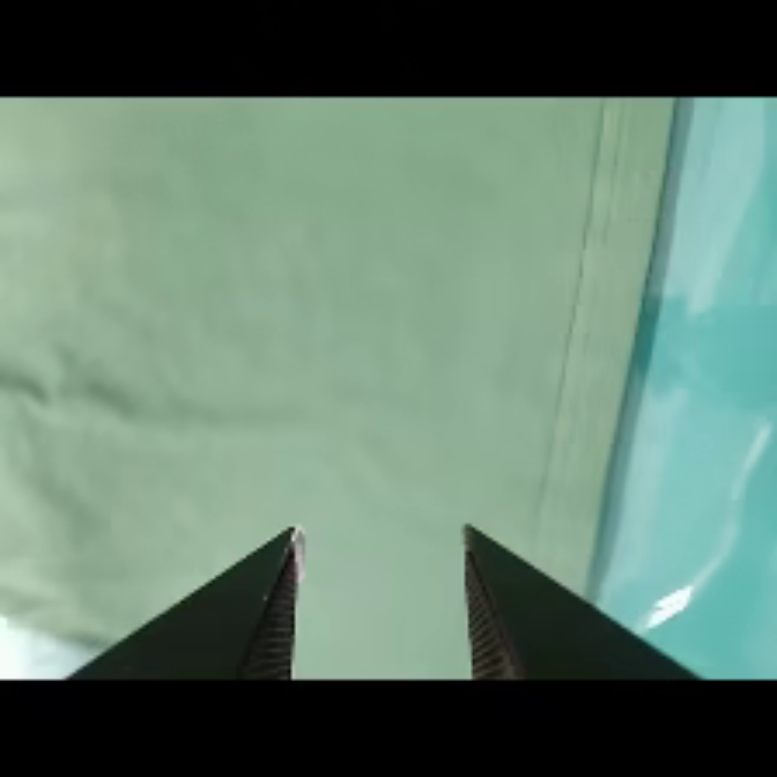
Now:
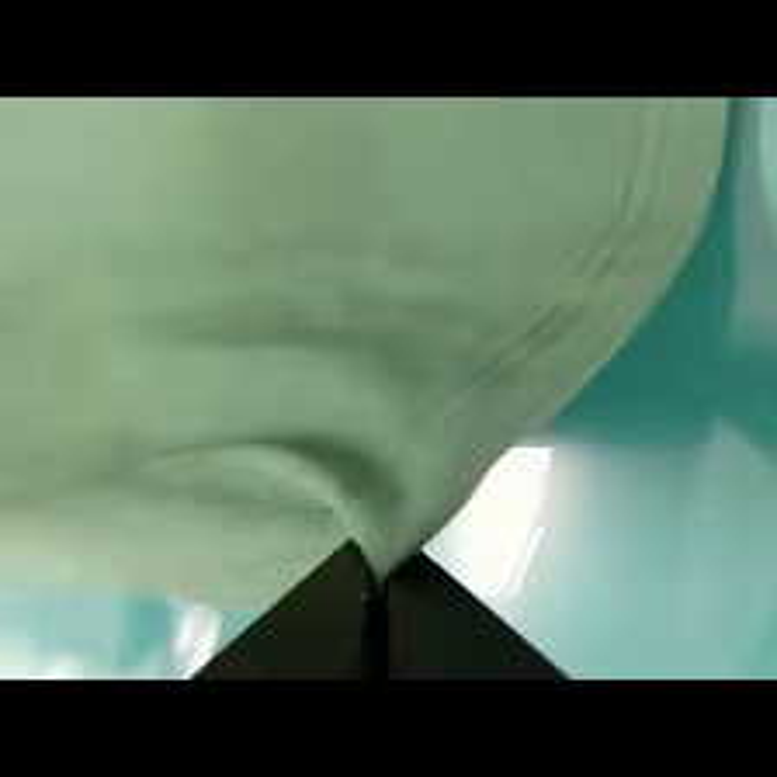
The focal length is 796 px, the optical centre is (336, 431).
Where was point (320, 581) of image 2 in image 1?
on the gripper
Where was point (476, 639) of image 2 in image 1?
on the gripper
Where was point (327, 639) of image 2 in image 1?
on the gripper
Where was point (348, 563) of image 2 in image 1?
on the gripper
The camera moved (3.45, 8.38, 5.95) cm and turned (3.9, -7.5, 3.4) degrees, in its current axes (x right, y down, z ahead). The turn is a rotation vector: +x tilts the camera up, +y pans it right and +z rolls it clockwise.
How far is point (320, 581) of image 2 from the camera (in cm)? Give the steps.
In image 1: it moves with the camera, so can't triangulate
Depth: about 13.8 cm
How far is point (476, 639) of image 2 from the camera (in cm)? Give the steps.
In image 1: it moves with the camera, so can't triangulate
Depth: about 11.7 cm
